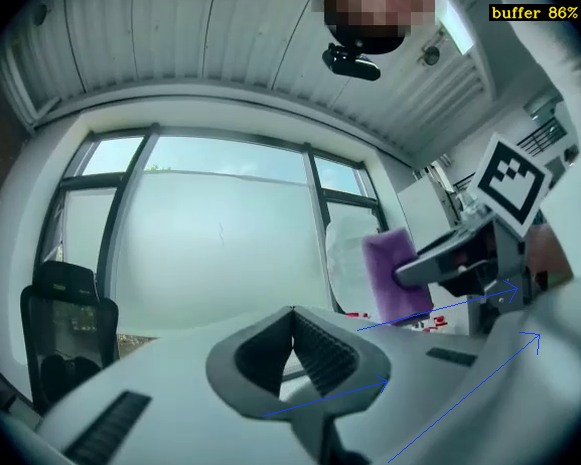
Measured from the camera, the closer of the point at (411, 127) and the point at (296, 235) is the point at (296, 235).
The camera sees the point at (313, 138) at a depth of 1.59 metres.
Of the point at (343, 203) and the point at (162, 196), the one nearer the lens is the point at (162, 196).
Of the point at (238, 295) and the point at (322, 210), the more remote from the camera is the point at (322, 210).
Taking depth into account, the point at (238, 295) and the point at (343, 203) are 1.34 metres apart.
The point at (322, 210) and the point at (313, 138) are 0.93 metres apart.
